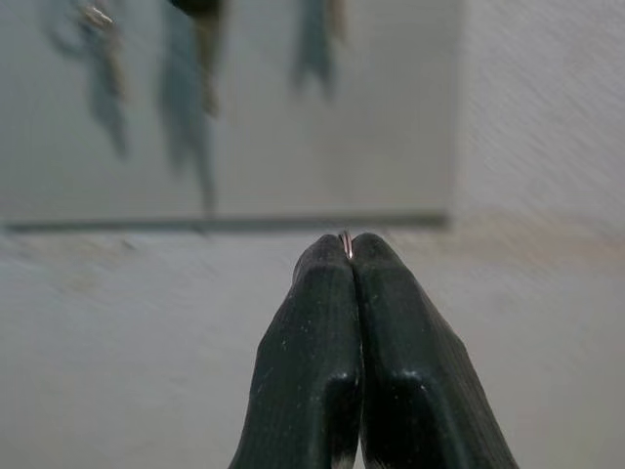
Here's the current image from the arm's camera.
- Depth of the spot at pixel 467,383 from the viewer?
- 5.9 centimetres
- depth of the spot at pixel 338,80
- 19.9 centimetres
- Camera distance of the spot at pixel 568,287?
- 22.4 centimetres
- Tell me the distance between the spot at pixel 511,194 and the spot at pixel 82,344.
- 31.9 centimetres
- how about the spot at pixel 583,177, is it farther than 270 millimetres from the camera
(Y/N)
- N
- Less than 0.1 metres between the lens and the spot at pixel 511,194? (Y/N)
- N
